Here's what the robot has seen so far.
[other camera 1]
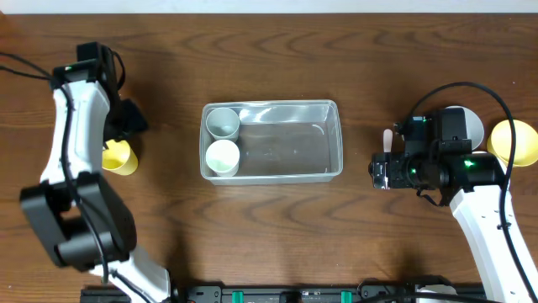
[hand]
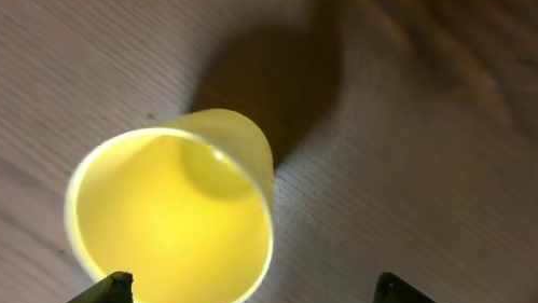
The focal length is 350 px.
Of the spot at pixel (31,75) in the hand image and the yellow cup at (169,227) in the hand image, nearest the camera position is the yellow cup at (169,227) in the hand image.
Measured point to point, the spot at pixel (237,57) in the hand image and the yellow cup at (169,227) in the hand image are four inches apart.
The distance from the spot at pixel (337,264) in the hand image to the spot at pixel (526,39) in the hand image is six inches.
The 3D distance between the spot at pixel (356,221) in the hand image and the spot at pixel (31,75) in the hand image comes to eight inches.
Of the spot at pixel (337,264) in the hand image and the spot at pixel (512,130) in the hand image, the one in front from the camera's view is the spot at pixel (512,130) in the hand image.
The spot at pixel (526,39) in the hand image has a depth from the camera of six inches.
